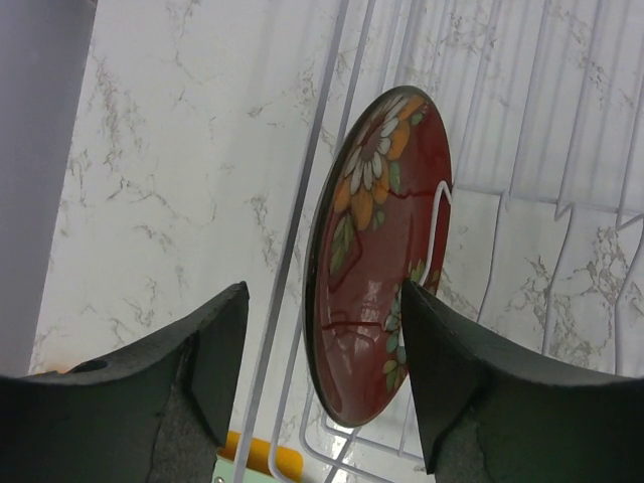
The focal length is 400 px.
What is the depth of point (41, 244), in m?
0.394
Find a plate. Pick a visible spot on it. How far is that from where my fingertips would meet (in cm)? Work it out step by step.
Where the fingertips would meet: pixel (323, 292), depth ≈ 14.9 cm
Plate: pixel (387, 222), depth ≈ 19.4 cm
Forward = object depth - fingertip depth = 19.4 - 14.9 = 4.5 cm
Right of the fingertips ≈ 3.1 cm
Down from the fingertips ≈ -2.8 cm
Straight-line distance = √(forward² + right² + down²) = √(4.5² + 3.1² + (-2.8)²) = 6.1 cm
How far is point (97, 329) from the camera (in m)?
0.331
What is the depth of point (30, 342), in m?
0.385
